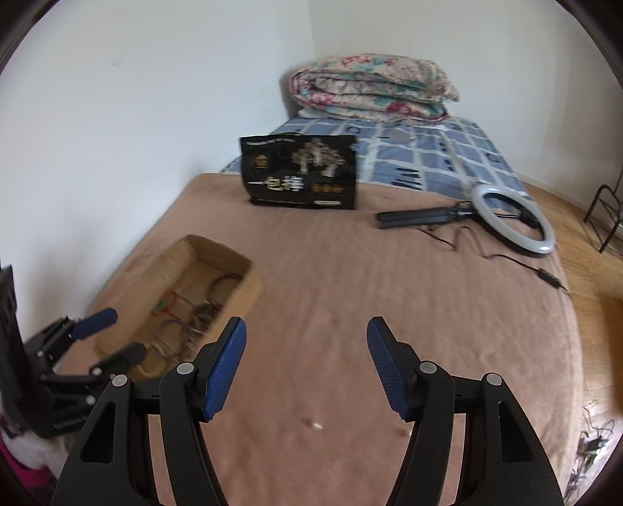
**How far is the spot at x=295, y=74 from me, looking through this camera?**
The camera is 0.800 meters from the spot at x=295, y=74.

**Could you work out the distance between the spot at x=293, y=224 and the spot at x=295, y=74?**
approx 0.798 meters

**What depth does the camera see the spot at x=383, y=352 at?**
0.089 meters.

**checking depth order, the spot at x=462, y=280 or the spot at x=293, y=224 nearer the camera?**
The spot at x=462, y=280 is nearer.

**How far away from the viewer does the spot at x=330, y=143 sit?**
Approximately 0.387 meters.

